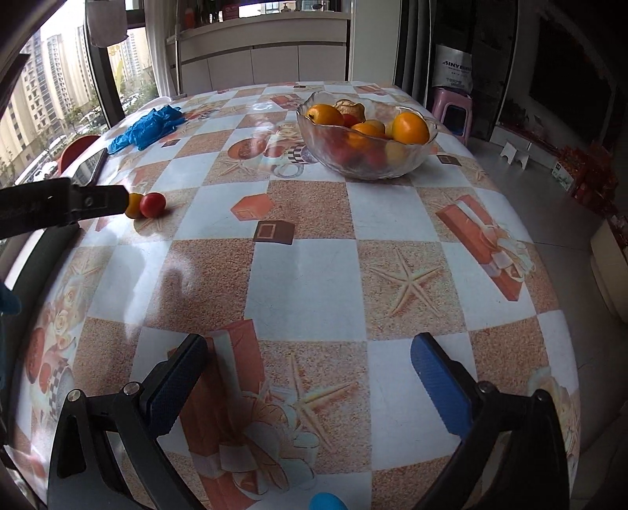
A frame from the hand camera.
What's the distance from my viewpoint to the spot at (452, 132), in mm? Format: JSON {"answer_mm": 1237}
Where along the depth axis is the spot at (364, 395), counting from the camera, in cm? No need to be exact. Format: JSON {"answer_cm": 10}
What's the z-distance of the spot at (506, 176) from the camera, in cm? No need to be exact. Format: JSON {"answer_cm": 127}
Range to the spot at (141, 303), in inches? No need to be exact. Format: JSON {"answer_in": 5}
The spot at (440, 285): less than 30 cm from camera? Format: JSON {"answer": true}
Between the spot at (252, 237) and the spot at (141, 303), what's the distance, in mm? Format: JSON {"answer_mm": 85}
